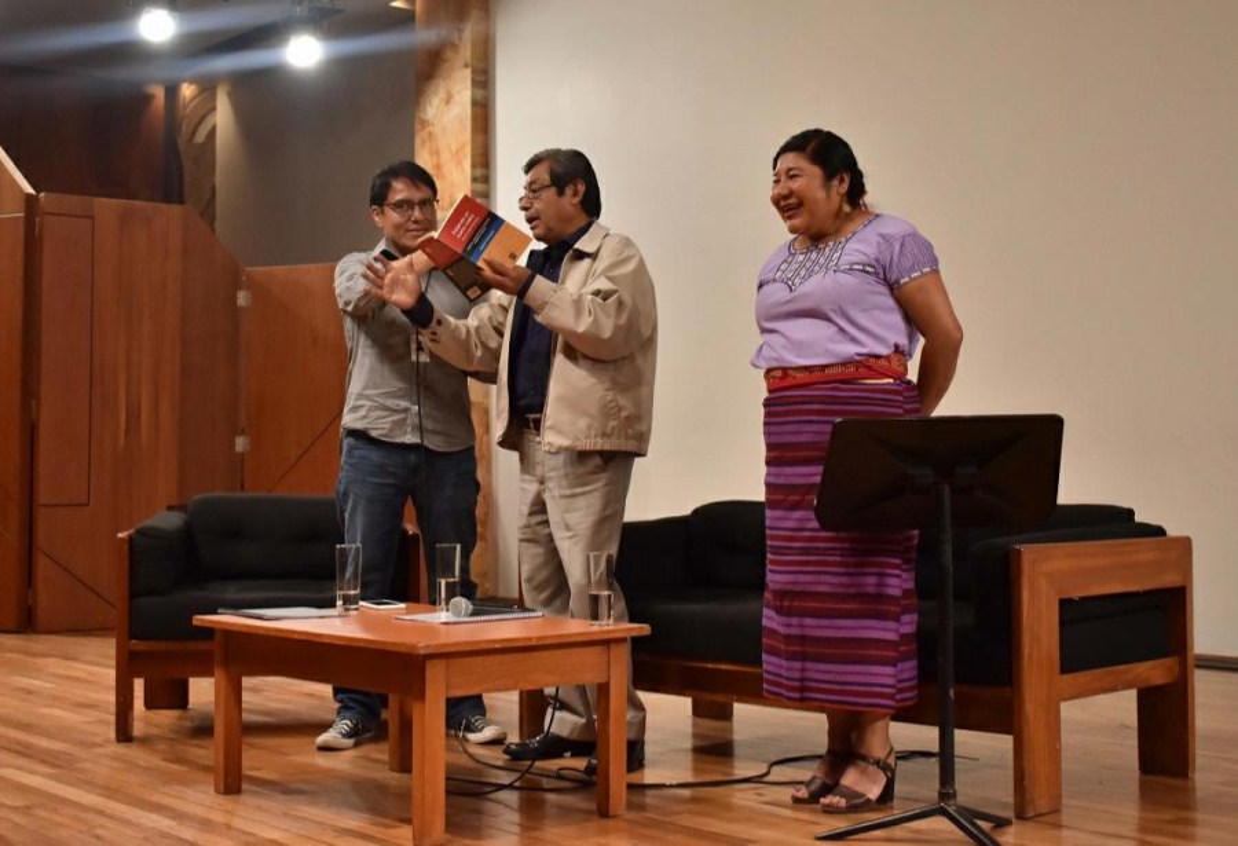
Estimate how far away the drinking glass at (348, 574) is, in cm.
380.9
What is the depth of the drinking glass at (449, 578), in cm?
368.0
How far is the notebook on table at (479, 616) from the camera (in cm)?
360.9
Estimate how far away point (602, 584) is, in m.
3.504
